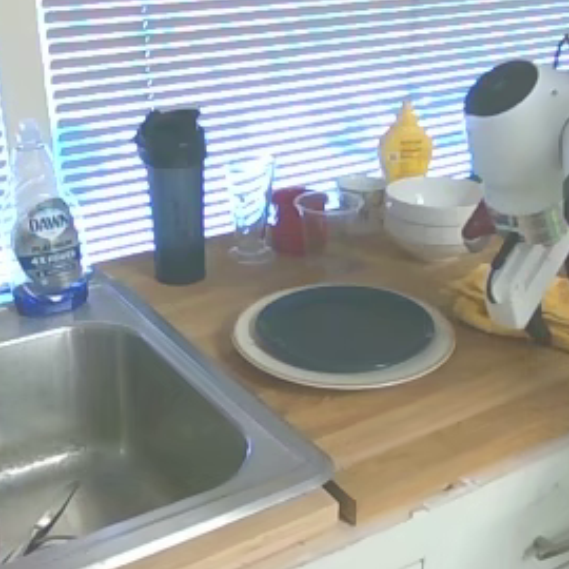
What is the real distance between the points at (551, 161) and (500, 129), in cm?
6.5
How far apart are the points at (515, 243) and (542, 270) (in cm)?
5.9
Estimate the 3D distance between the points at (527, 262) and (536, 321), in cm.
10.2
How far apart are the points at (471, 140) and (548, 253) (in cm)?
18.1
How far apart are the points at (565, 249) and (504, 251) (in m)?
0.110
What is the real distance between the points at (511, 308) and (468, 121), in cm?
20.5
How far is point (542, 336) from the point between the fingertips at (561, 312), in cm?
5.7
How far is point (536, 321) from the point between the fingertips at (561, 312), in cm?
8.7
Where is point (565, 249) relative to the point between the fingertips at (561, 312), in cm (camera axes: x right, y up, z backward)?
-2.9, 6.9, 8.3
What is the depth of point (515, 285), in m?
0.842
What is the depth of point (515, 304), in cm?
85.3
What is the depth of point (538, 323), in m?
0.924
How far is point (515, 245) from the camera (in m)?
0.846
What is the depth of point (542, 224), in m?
0.822
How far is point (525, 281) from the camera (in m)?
0.862
